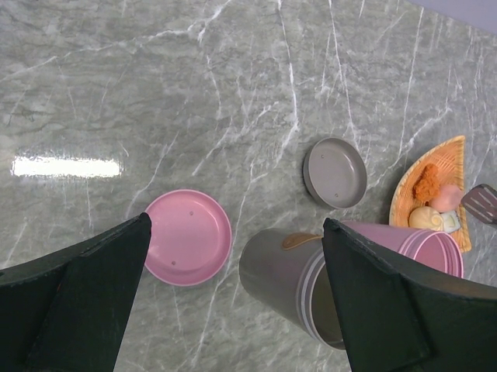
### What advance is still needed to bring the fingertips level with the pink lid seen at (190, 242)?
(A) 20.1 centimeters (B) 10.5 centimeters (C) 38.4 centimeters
B

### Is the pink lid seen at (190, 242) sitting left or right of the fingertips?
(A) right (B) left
B

